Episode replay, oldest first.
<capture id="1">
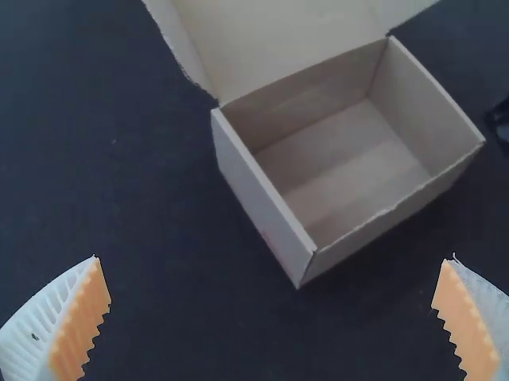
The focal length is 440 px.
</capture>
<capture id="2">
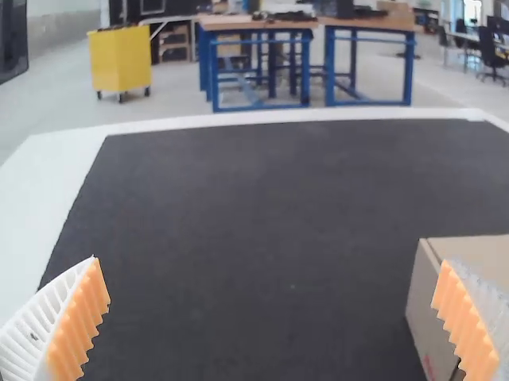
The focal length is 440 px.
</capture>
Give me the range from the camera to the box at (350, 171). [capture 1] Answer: around 39.0 cm
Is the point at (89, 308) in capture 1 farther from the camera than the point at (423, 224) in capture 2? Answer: no
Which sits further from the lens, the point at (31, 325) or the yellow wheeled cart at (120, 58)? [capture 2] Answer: the yellow wheeled cart at (120, 58)
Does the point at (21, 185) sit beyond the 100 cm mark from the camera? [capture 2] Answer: no
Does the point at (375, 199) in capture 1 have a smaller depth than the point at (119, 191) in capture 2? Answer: yes
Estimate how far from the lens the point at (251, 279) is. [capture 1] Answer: around 34.6 cm
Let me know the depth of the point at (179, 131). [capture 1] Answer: around 40.1 cm
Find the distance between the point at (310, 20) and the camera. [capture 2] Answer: around 294.9 cm
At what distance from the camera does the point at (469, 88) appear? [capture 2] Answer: around 556.6 cm
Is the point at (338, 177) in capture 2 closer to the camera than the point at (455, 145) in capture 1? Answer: no
